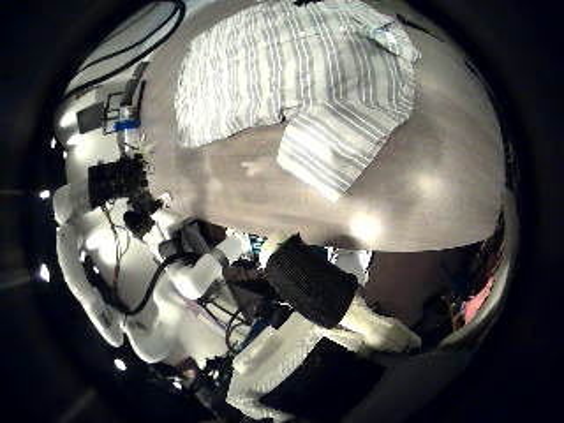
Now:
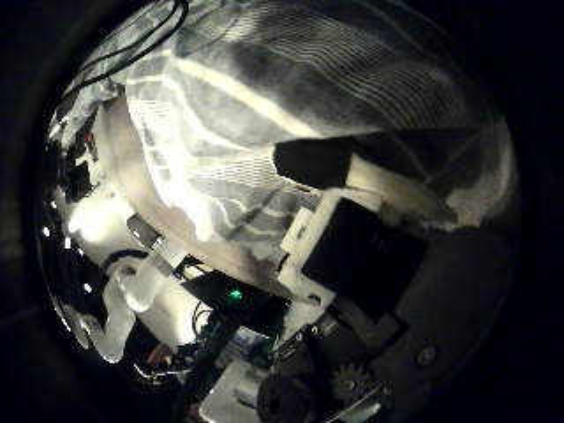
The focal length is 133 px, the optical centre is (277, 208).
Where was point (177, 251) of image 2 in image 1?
[234, 248]
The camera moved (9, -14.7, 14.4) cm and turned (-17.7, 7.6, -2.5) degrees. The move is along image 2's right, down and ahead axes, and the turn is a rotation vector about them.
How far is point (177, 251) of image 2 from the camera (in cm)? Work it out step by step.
Match in image 1: (234, 248)
Lens distortion: too large to triangulate
Depth: about 36.5 cm
